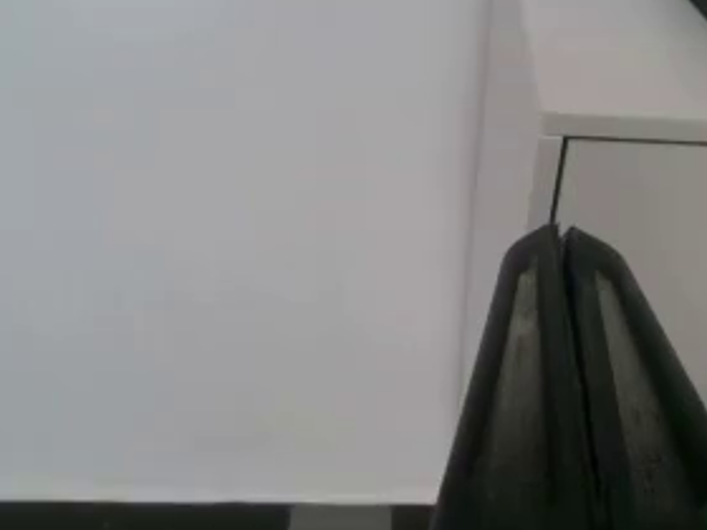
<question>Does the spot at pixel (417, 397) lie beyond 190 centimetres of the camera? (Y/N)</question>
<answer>N</answer>
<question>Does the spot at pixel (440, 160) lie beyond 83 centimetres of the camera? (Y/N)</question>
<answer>N</answer>
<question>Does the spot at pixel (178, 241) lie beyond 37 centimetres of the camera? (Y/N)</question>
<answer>Y</answer>
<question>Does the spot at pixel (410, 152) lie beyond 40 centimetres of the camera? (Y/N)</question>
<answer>Y</answer>
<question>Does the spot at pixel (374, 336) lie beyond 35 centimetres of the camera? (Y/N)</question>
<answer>Y</answer>
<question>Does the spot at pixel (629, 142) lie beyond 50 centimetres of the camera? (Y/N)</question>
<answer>N</answer>
